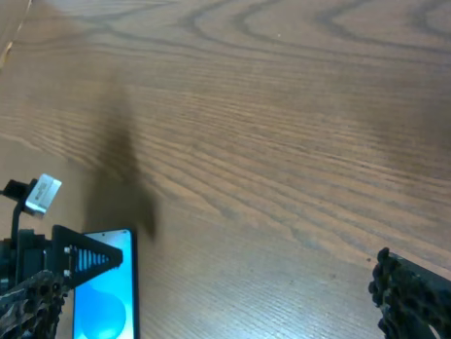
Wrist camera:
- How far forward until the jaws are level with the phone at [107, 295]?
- 8.3 in
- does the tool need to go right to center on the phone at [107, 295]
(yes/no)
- No
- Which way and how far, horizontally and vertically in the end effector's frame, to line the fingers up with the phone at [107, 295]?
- Left: 4.7 in, down: 8.6 in
